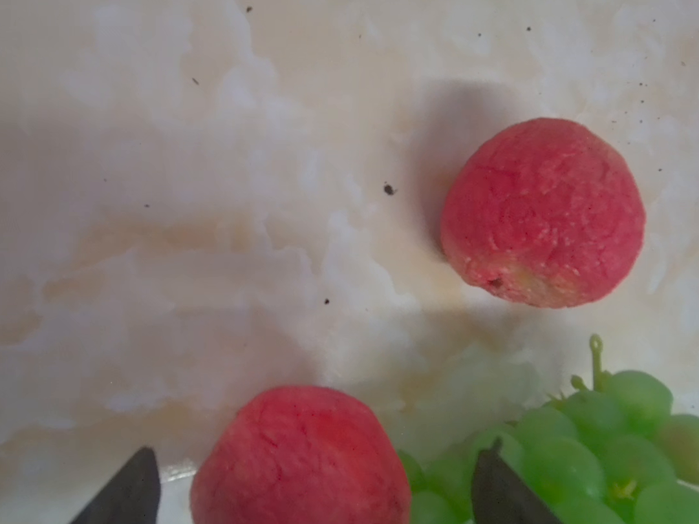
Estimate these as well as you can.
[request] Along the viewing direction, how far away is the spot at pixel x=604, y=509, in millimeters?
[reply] 112 mm.
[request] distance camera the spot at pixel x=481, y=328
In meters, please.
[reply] 0.175 m.
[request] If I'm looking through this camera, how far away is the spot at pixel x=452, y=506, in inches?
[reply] 5.2 in.
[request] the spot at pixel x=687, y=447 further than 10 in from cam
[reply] No.
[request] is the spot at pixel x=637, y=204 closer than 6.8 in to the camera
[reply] Yes.
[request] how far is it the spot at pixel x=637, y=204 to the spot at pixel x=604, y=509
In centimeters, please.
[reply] 7.6 cm.
